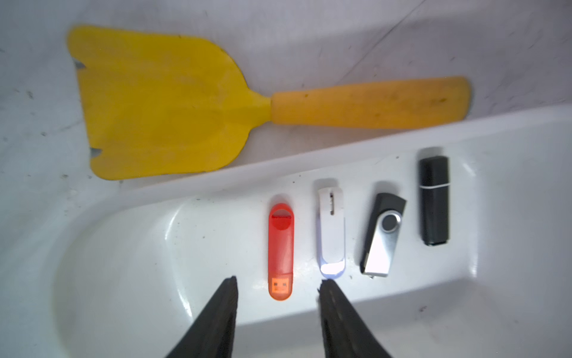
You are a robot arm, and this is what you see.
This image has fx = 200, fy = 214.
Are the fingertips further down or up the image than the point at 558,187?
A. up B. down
B
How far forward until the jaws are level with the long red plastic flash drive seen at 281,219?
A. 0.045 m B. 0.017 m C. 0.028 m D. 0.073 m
A
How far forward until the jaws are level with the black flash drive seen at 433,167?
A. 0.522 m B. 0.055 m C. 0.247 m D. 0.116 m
B
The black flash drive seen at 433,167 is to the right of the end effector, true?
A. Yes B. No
A
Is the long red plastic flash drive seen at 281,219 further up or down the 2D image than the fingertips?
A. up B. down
A
